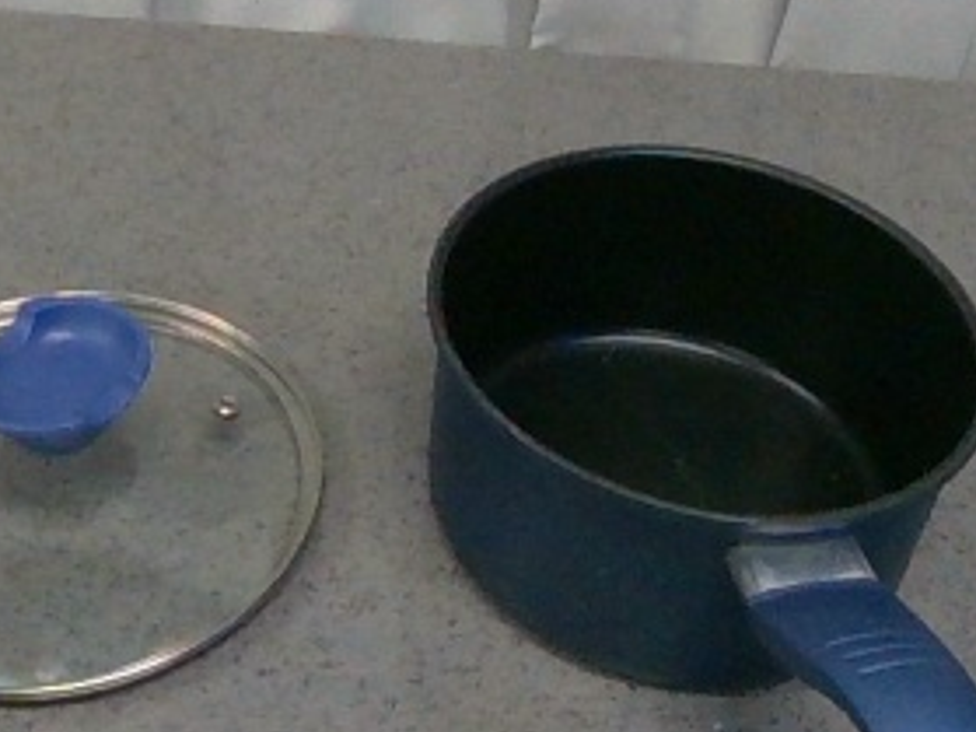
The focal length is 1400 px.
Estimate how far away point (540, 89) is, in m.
0.690
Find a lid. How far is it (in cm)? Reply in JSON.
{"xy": [120, 544], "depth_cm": 43.9}
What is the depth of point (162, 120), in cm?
64.8
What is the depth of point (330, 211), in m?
0.595
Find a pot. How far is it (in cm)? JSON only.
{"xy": [711, 380], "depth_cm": 51.3}
